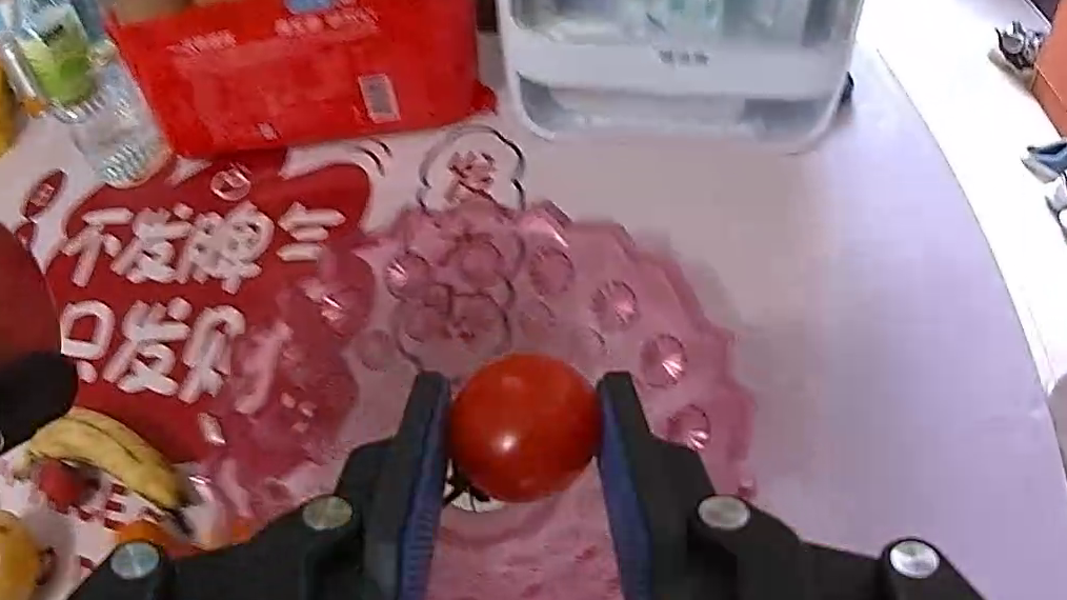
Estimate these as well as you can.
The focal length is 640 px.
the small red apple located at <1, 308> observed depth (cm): 12
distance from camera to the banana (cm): 33
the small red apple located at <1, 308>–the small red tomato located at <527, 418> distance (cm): 14
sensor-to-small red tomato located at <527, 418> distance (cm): 10
